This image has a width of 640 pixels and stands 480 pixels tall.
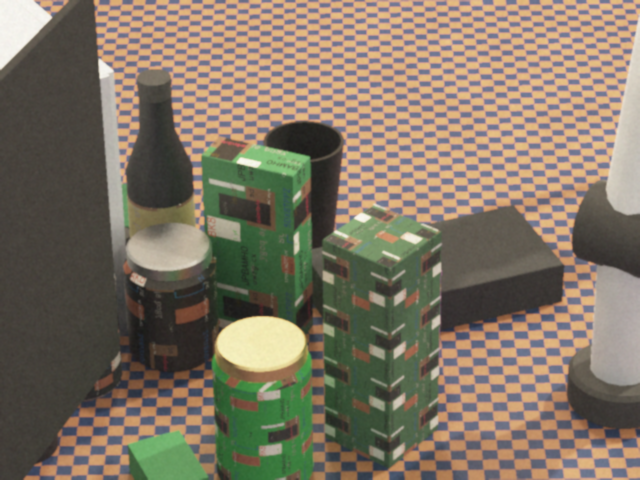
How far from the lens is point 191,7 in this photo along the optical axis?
8.628ft

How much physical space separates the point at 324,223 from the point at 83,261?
15.62 inches

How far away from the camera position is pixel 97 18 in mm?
2610

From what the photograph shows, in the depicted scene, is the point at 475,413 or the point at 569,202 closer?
the point at 475,413

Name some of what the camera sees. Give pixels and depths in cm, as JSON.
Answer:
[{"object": "box", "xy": [259, 231], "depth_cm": 203.0}]

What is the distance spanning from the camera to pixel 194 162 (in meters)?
2.348

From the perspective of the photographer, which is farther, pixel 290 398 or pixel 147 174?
pixel 147 174

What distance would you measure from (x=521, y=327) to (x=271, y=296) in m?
0.230

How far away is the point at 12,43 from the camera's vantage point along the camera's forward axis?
2.005m

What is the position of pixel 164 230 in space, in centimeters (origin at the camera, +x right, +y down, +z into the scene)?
(-13.6, -0.8, 203.8)

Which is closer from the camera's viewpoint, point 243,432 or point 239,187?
point 243,432

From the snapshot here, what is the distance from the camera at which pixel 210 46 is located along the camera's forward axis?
2.552 meters

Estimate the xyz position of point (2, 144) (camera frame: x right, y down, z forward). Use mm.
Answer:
(-226, -68, 1660)

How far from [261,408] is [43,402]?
17.2cm

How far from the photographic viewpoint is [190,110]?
2.436m

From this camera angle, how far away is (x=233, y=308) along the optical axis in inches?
82.24

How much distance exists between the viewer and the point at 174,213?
6.786ft

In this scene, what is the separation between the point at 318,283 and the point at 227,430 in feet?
0.884
